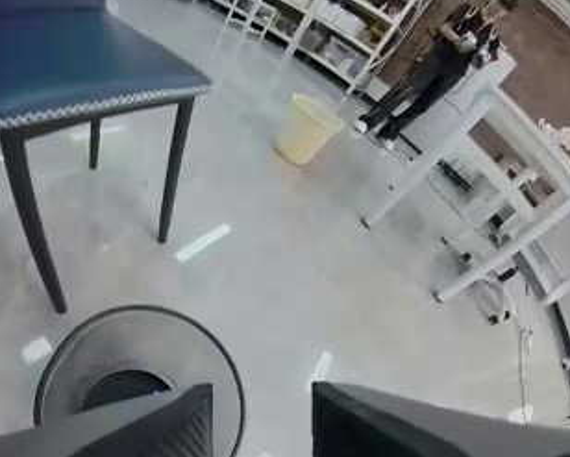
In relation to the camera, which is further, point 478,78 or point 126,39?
point 478,78

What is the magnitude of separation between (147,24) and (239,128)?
5.203ft

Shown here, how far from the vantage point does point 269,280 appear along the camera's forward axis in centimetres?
79.7

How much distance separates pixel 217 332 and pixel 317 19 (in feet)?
12.497

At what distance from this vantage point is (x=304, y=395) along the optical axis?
24.31 inches

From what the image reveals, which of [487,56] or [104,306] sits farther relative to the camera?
[487,56]

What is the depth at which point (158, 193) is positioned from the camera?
78.8 cm

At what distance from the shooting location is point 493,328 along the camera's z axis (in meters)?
1.402

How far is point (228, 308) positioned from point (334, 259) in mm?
481

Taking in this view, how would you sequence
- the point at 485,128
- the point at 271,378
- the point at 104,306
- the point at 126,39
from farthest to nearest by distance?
the point at 485,128 > the point at 271,378 > the point at 104,306 > the point at 126,39

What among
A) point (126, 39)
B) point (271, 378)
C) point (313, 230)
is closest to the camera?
point (126, 39)

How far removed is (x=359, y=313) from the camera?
905 mm

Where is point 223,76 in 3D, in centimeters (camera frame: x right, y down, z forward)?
(-39.3, -101.7, 171.4)

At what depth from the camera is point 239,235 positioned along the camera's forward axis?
2.795 feet

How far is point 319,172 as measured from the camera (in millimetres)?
1422

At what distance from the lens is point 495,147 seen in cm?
322.3

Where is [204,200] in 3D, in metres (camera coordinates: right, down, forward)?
(-0.258, -0.092, 0.872)

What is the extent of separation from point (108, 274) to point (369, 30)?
3.764 m

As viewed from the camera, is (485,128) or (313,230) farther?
(485,128)

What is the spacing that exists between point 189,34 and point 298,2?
1.830 metres

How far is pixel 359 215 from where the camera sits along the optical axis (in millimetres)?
1347

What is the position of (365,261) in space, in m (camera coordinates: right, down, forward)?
(0.328, 0.133, 1.115)

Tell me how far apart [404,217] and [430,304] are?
2.017 feet
